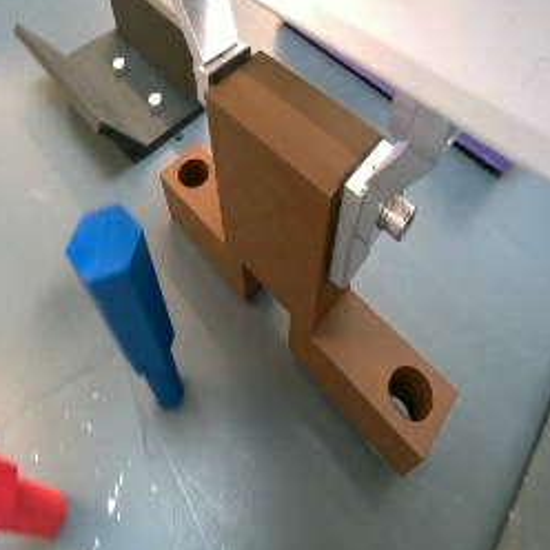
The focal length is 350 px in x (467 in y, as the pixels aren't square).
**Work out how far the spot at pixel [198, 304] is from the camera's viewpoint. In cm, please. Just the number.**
20.7

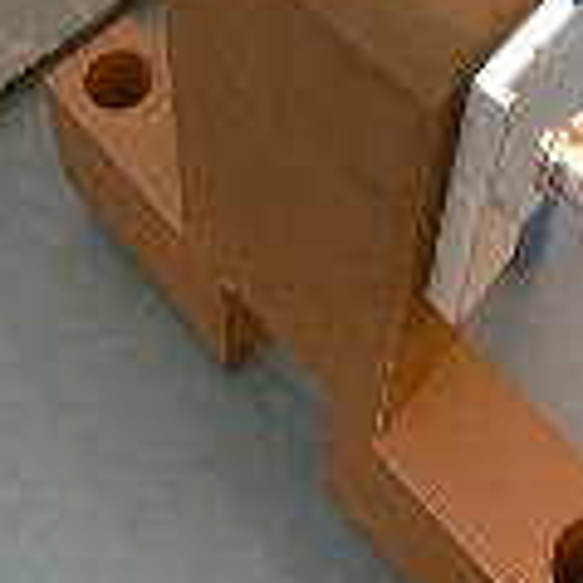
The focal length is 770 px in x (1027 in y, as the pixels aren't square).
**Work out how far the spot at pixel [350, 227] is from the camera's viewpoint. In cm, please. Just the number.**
14.5

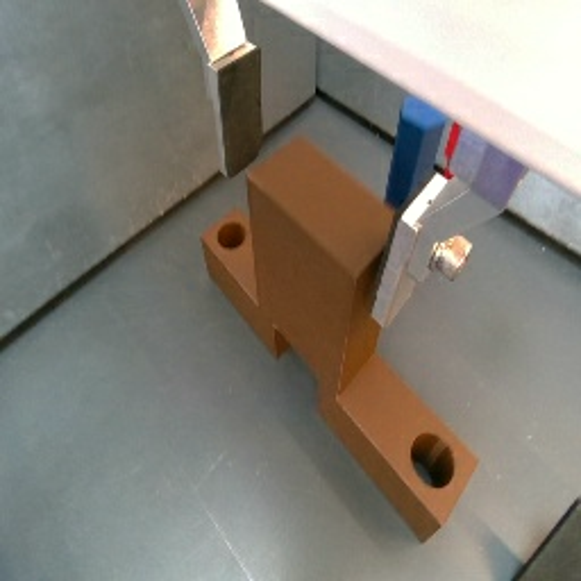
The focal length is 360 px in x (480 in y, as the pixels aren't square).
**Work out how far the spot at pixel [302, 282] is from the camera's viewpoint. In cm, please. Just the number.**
15.0

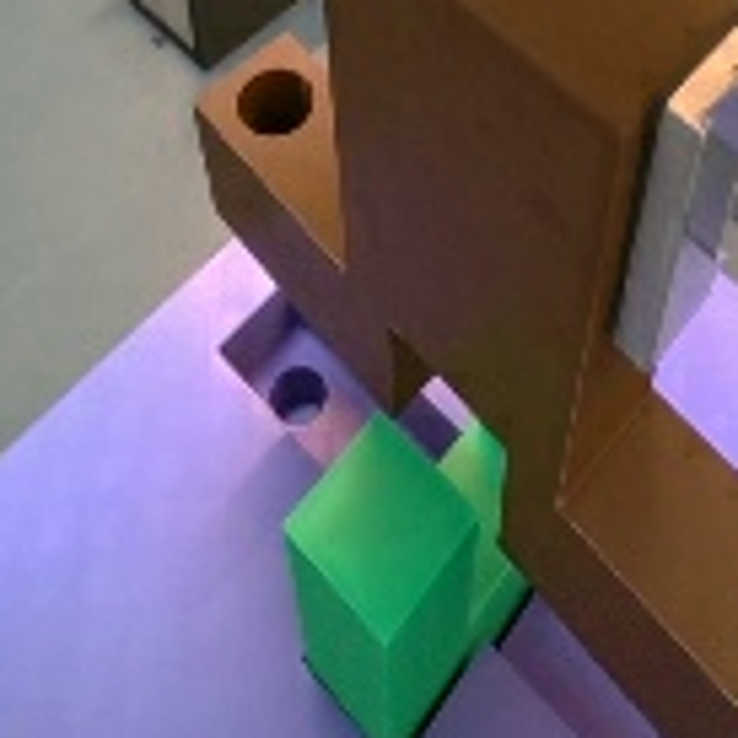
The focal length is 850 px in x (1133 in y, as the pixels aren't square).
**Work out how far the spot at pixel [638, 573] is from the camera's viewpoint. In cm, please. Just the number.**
15.8

